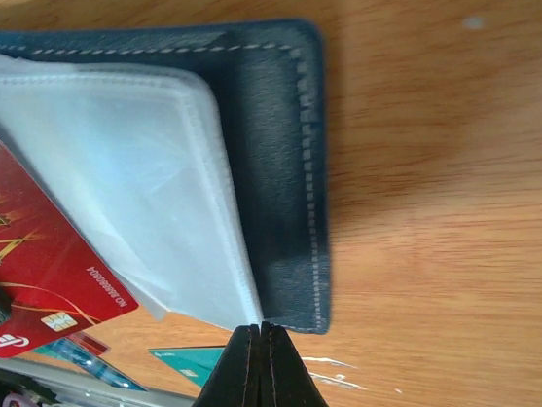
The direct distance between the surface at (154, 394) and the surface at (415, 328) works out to 26.8 centimeters.
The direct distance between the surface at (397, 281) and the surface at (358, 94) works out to 5.6 centimeters.
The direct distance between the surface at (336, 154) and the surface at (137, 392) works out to 32.8 centimeters.
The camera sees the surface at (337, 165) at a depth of 8.1 centimeters.
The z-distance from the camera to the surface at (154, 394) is 31.0 centimeters.
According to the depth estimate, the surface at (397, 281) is 10.2 centimeters from the camera.
